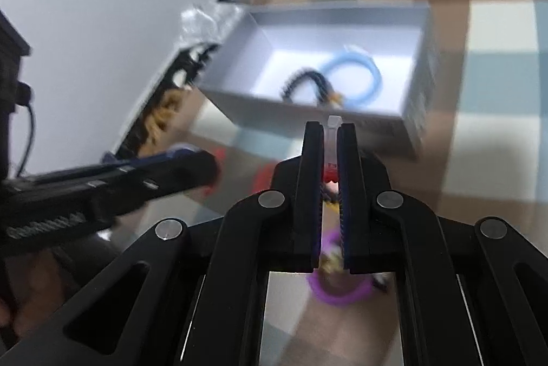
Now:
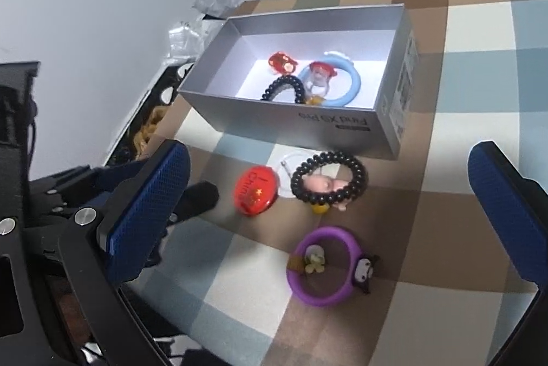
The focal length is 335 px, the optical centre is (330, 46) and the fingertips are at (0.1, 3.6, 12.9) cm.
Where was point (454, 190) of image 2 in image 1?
[473, 192]
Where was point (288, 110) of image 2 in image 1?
[311, 111]
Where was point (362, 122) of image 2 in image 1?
[387, 125]
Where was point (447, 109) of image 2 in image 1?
[468, 110]
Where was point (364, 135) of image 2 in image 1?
[388, 137]
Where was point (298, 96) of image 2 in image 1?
[321, 94]
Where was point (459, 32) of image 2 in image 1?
[481, 30]
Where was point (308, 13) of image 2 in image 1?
[330, 9]
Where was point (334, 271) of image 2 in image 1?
[352, 270]
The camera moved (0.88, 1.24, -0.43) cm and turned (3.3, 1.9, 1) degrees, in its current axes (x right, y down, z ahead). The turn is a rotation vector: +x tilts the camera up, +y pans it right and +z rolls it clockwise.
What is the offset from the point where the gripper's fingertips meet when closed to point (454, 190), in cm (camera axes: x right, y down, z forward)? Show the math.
Same point in image 1: (473, 192)
Lens distortion: too large to triangulate
Depth ~ 19.1 cm
Right of the camera ~ 7.9 cm
Down from the camera ~ 9.2 cm
Offset = (right, down, depth) - fingertips = (7.9, 9.2, 19.1) - (0.1, 3.6, 12.9) = (7.8, 5.6, 6.2) cm
Between the fingers? no
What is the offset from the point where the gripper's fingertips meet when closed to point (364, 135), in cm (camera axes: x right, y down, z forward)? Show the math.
Same point in image 1: (388, 137)
Lens distortion: small
Corrected for the turn = (388, 137) rotated by (-3.3, -1.9, -1) degrees = (379, 157)
Shift in y = 157 - 135 = 22 px
Pixels from centre = 157 - 46 = 111 px
Depth = (focal length * move down - pixels from centre * move ahead) / shift = (335 * 1.24 - 111 * (-0.43)) / 22 = (415.4 - (-47.73)) / 22 = 463.13 / 22 = 21.1 cm
Right of the camera = (x - centre x) * depth / focal length = (364 - 330) * 21.1 / 335 = 2.1 cm
Down from the camera = (y - centre y) * depth / focal length = (135 - 46) * 21.1 / 335 = 5.6 cm
Offset = (right, down, depth) - fingertips = (2.1, 5.6, 21.1) - (0.1, 3.6, 12.9) = (2.0, 2.0, 8.2) cm
Between the fingers? no
